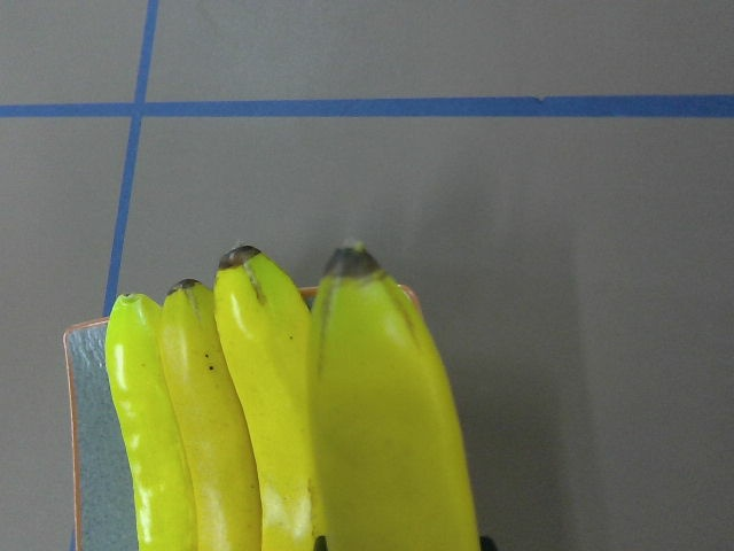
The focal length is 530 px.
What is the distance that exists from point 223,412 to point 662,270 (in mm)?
200

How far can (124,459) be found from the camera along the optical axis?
10.83 inches

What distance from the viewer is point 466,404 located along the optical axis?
0.265 metres

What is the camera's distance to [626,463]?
23.5cm

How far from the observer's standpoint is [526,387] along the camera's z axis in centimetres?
25.4

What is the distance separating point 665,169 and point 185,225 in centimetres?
27.4

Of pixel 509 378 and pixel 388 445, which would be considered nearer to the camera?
pixel 388 445

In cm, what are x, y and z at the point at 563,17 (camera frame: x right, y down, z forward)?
(9.5, -12.6, 25.8)

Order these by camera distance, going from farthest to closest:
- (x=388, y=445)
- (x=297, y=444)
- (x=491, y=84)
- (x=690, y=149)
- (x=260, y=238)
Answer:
(x=260, y=238)
(x=491, y=84)
(x=690, y=149)
(x=297, y=444)
(x=388, y=445)

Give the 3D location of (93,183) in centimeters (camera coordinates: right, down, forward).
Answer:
(-19.8, -6.8, 38.4)

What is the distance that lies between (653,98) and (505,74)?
6.9 cm

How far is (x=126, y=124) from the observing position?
37.4 cm

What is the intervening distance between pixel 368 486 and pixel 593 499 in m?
0.169

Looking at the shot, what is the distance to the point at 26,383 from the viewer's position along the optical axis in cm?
40.0

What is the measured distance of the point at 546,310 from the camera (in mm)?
252

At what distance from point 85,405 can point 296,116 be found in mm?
201

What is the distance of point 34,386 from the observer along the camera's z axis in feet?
1.302

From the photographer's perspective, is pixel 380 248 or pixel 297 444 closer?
pixel 297 444

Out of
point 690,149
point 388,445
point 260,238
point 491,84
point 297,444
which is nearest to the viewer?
point 388,445

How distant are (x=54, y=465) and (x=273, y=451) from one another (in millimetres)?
261

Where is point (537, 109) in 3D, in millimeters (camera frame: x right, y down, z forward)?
(83, -82, 260)

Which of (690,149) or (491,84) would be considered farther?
(491,84)

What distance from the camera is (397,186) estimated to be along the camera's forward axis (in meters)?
0.287
